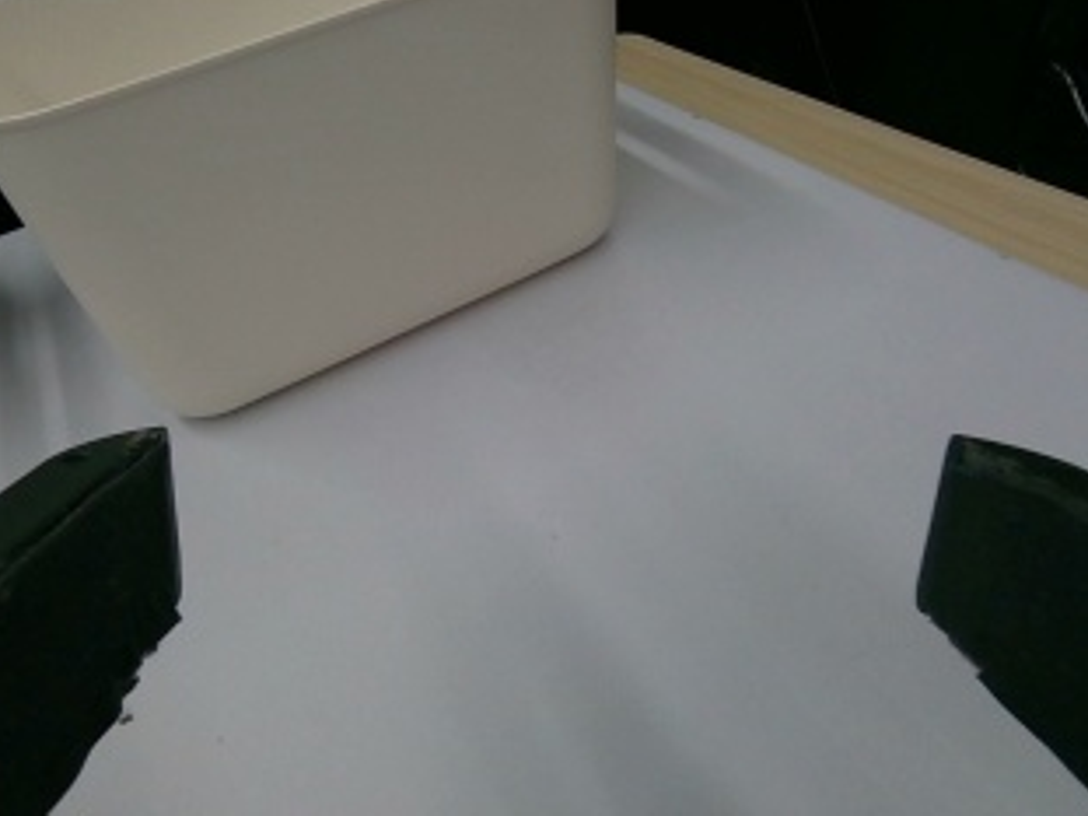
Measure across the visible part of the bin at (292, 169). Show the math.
Actual span ≈ 24.7 cm
Edge pixels: (8, 196), (613, 196)
Span in pixels = 613 - 8 = 605 px
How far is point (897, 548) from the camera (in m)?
0.24
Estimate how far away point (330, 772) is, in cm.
22.2
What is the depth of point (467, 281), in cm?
34.8
